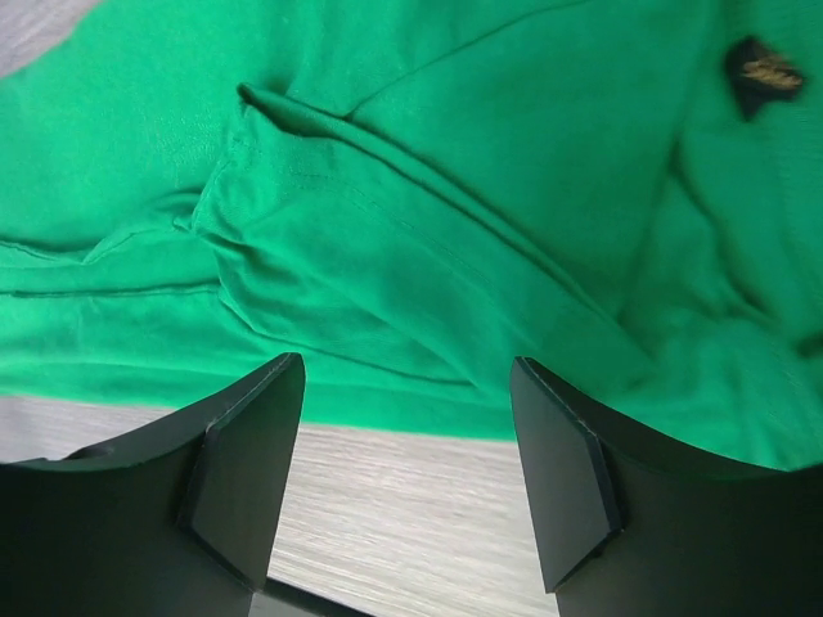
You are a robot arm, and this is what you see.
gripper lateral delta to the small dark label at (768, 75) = right: 8.9 cm
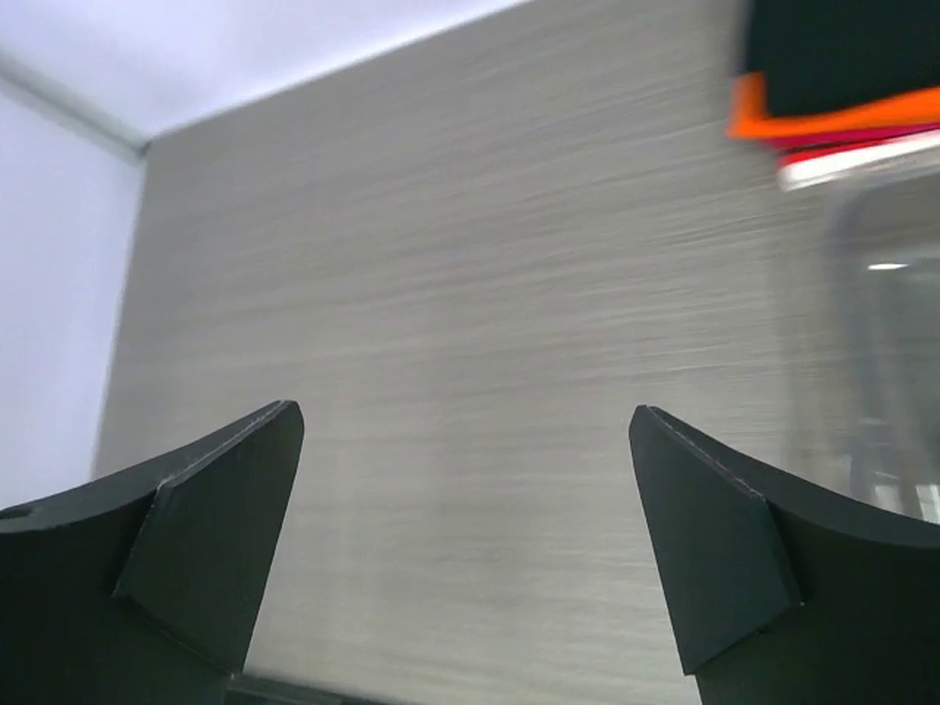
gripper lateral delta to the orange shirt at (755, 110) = right: 21.5 cm
